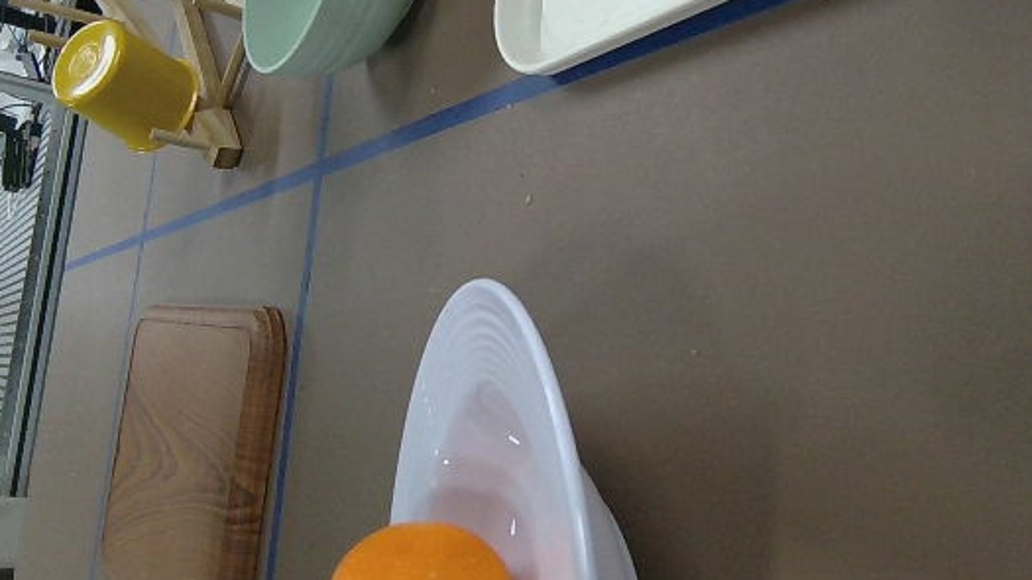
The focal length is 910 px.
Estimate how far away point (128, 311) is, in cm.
83.0
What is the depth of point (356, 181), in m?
0.472
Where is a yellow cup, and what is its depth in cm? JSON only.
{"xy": [113, 77], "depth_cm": 59.6}
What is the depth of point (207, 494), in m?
0.536
